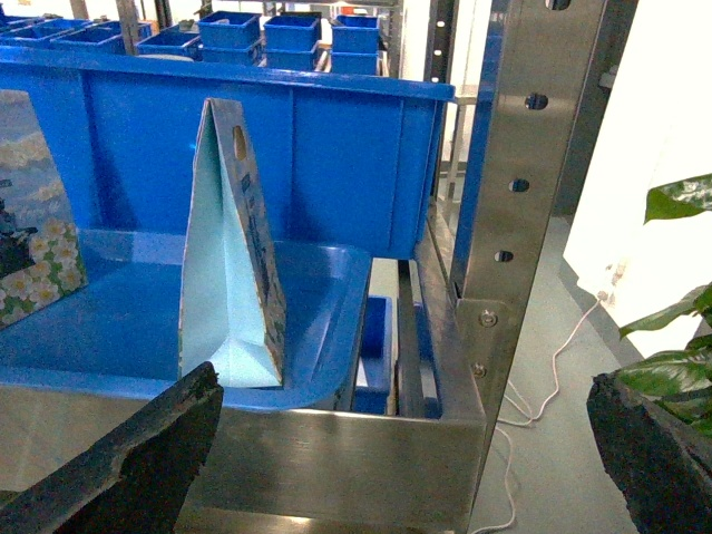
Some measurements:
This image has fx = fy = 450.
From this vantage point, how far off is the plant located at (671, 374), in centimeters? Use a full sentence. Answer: Looking through the camera, the plant located at (671, 374) is about 87.0 cm away.
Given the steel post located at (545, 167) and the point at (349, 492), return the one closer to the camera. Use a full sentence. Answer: Between the steel post located at (545, 167) and the point at (349, 492), the lens is nearest to the point at (349, 492).
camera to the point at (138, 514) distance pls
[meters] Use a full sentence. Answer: From where the picture was taken, the point at (138, 514) is about 0.069 m away.
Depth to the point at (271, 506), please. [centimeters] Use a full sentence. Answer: Looking through the camera, the point at (271, 506) is about 21.5 cm away.
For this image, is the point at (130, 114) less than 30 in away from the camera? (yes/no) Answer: Yes
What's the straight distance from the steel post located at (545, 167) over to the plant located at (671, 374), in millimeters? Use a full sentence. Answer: In the real scene, the steel post located at (545, 167) and the plant located at (671, 374) are separated by 840 mm, point to point.
